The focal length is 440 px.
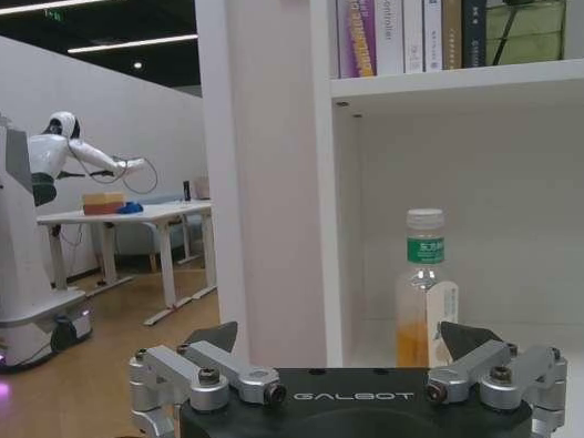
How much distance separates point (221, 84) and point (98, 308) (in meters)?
3.163

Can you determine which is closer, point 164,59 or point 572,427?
point 572,427

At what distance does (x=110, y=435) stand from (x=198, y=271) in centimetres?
284.1

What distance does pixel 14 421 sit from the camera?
187.8 centimetres

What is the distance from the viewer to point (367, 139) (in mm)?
672

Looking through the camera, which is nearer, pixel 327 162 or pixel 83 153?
pixel 327 162

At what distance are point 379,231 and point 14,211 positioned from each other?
7.600 ft

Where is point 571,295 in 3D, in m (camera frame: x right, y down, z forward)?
(0.418, 0.115, 0.622)

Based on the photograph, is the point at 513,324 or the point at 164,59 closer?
the point at 513,324

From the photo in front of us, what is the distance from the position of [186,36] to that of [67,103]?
2.773 m

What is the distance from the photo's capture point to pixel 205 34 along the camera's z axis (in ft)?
2.395

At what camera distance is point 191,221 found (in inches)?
211.24

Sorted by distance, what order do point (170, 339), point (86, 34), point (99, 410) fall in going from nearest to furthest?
point (99, 410) → point (170, 339) → point (86, 34)

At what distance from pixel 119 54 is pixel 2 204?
5084mm

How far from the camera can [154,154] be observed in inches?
229.97

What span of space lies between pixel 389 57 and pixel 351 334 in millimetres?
343

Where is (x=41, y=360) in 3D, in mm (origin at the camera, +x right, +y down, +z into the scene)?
(-1374, 782, 2440)

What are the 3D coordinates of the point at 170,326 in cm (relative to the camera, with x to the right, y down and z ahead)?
(-81.3, 72.1, 294.2)

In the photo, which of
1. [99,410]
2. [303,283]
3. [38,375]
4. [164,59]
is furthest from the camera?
[164,59]

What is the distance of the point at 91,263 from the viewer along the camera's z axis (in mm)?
4592

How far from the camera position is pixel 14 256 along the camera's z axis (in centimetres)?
235.0

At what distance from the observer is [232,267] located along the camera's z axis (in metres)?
0.770

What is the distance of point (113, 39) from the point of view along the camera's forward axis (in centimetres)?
661.3
